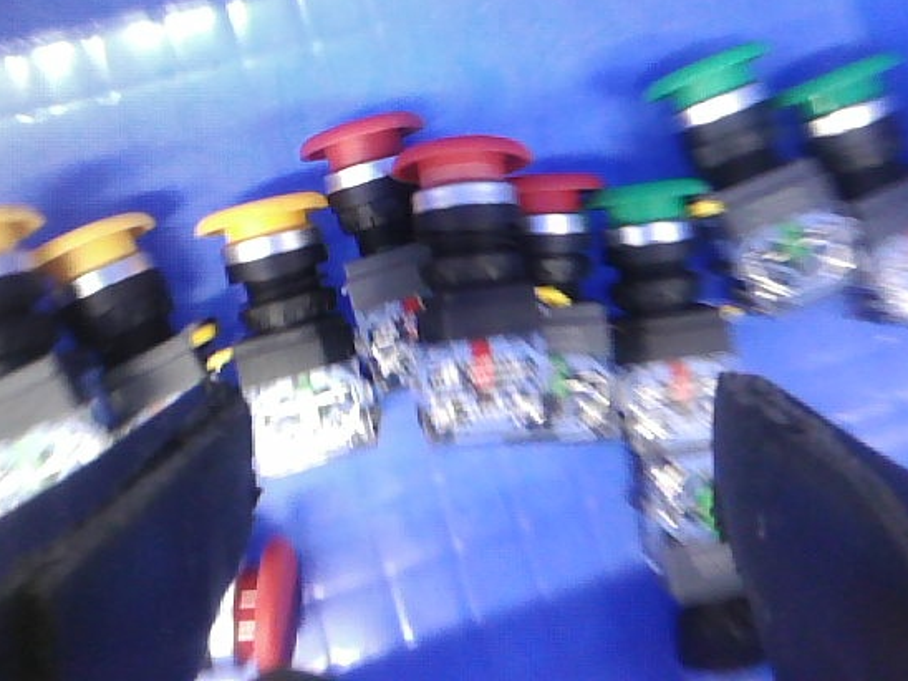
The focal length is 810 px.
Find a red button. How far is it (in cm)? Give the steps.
Location: (478, 158)
Endpoints: (394, 167), (531, 152)
Span in the image = √((531 - 394)² + (167 - 152)²) = 138 px
Real span ≈ 3.7 cm
Depth = focal length × real span / span in the image = 810 × 3.7 / 138 = 21.7 cm
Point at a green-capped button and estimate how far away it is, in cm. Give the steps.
Location: (724, 72)
Endpoints: (700, 60), (714, 96)
Span in the image = √((714 - 700)² + (96 - 60)²) = 39 px
Real span ≈ 1.2 cm
Depth = focal length × real span / span in the image = 810 × 1.2 / 39 = 24.9 cm
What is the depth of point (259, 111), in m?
0.26
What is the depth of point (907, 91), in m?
0.26
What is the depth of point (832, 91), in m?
0.24
